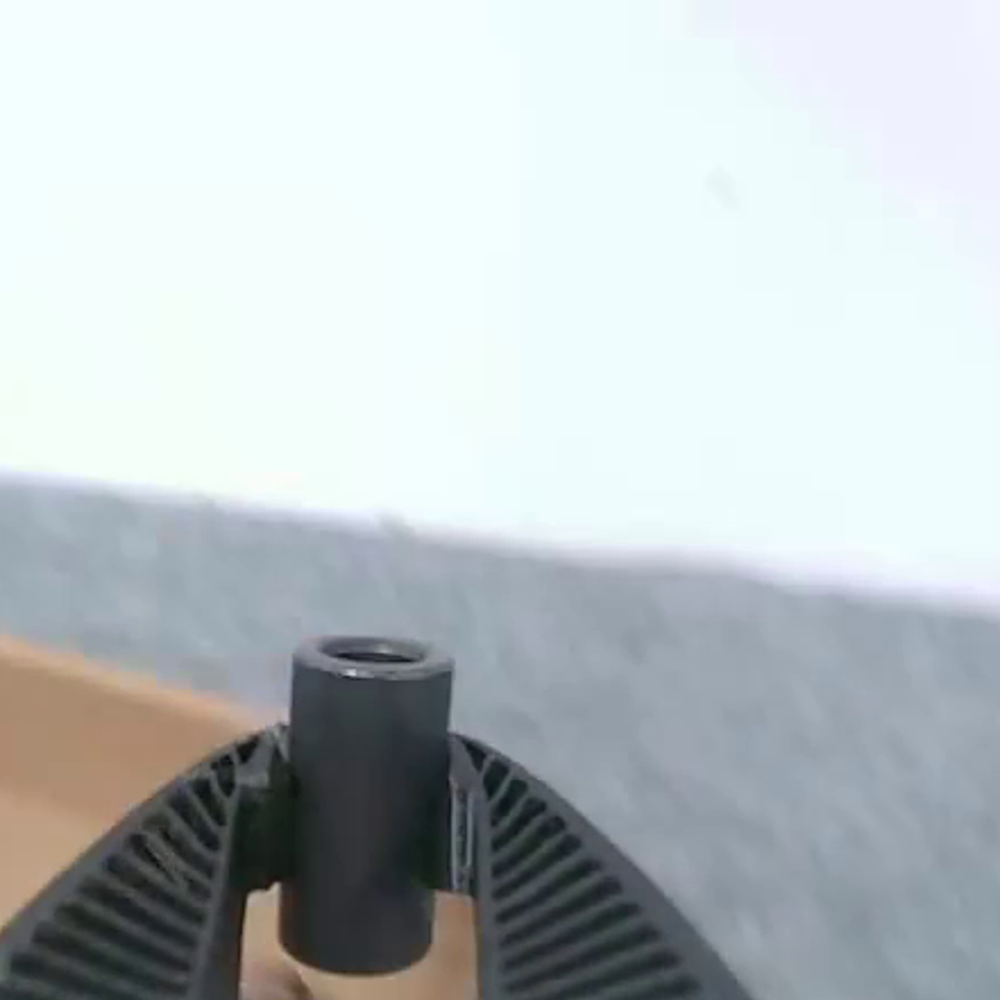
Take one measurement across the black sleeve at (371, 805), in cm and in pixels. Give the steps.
Real size ≈ 1.8 cm
Opposite edges: (293, 803), (449, 808)
Apparent size = √((449 - 293)² + (808 - 803)²) = 156 px
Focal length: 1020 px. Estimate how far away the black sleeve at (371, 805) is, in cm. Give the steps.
Depth = focal length · real size / apparent size = 1020 · 1.8 / 156 = 11.8 cm
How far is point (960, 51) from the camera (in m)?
0.298
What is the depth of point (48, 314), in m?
0.373
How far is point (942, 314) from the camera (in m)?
0.340
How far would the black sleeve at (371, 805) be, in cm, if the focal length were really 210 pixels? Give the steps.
Depth = focal length · real size / apparent size = 210 · 1.8 / 156 = 2.4 cm
